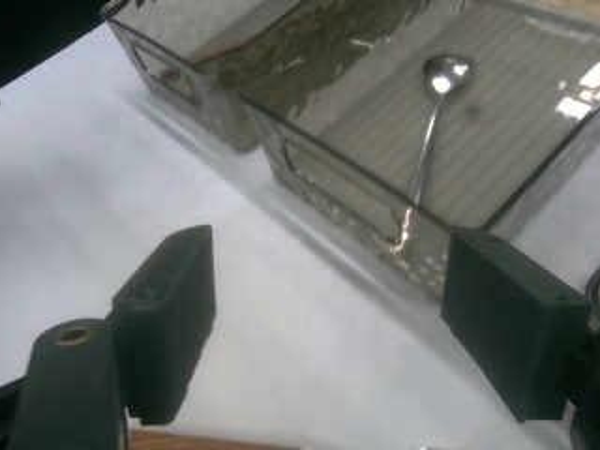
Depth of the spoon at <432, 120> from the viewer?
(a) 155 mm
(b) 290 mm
b

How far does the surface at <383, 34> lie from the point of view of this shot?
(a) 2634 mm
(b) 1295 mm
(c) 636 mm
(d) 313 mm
d

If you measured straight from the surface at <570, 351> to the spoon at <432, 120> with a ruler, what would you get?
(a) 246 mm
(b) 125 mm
a

